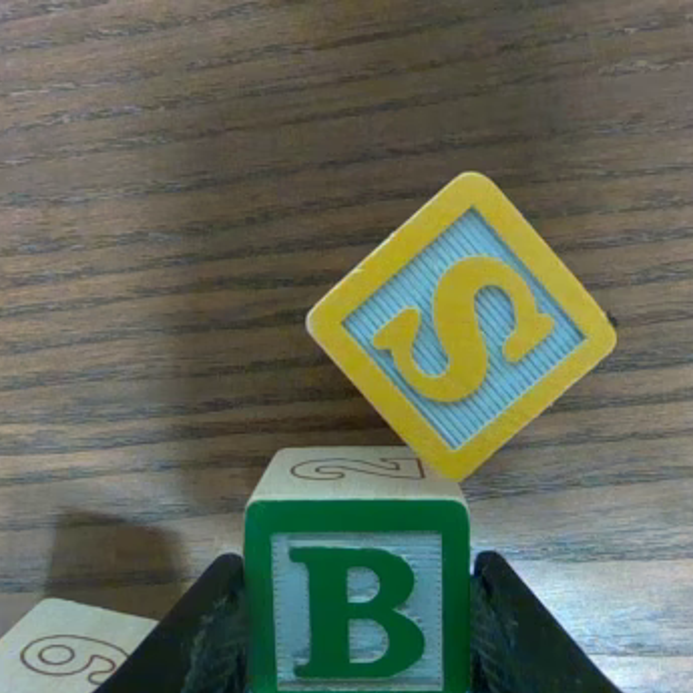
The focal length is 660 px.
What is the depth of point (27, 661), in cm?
10.2
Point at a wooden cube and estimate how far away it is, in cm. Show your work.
Pixel: (356, 531)
Endpoints: (246, 578), (467, 578)
Size in pixels = 467 - 246 = 221 px
Real size ≈ 2.8 cm
Distance = focal length * real size / size in pixels = 660 * 2.8 / 221 = 8.4 cm
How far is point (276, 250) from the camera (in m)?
0.112
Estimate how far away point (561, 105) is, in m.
0.107
